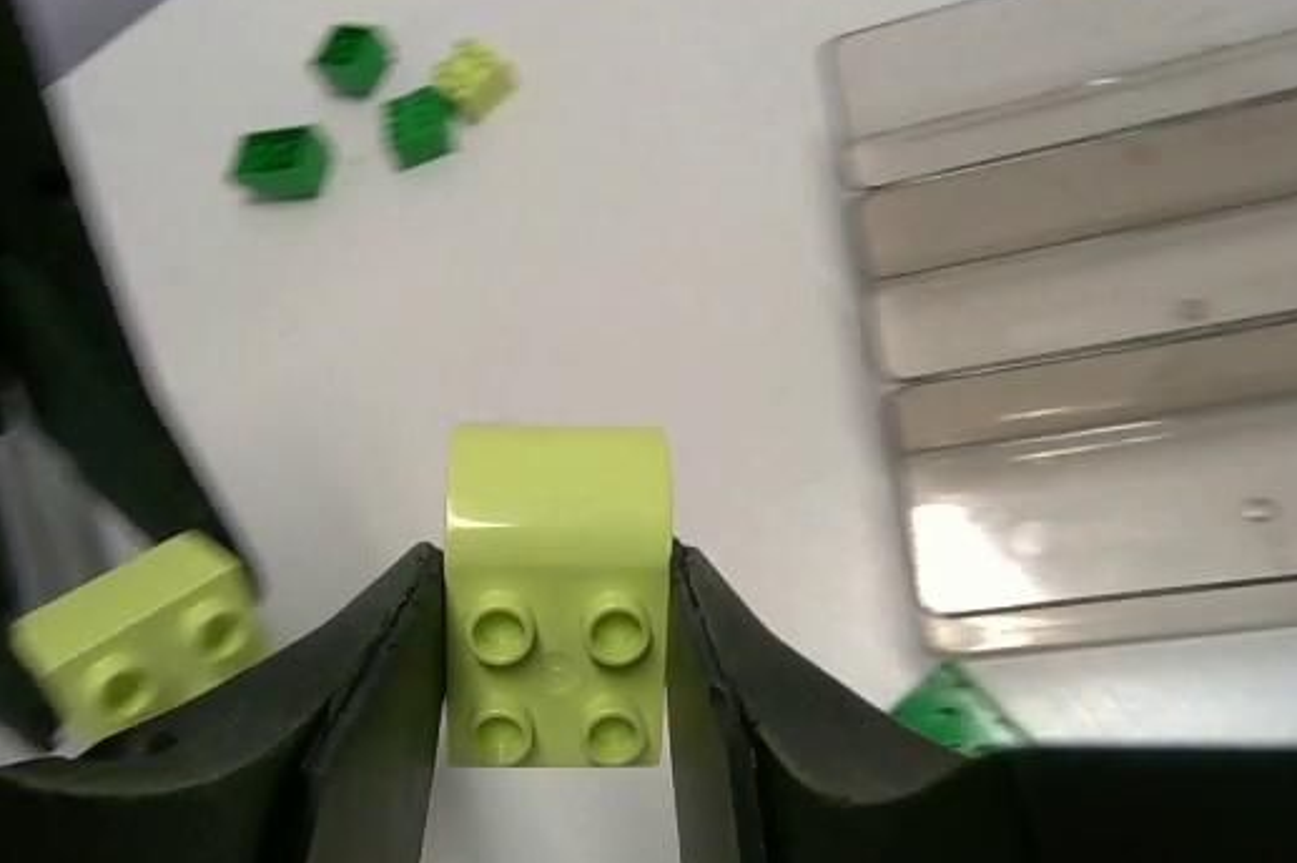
From this view, does the pale yellow-green lego at (475, 76) appear narrower than 2.9 inches? Write 1 for yes and 0 for no. -> 1
Versus the green brick at (284, 164), is the bright green lego at (558, 540) further right or further left in the image? -> right
To move the green brick at (284, 164) onto the spot where the pale yellow-green lego at (475, 76) is, which way and how far in camera left/right, up/down and forward/back? (in inches) Positive means right and down and forward. -> (+4.1, -1.5, -0.8)
The pale yellow-green lego at (475, 76) is staying where it is; to get the bright green lego at (558, 540) there, must it go farther from the camera or closer to it? -> farther
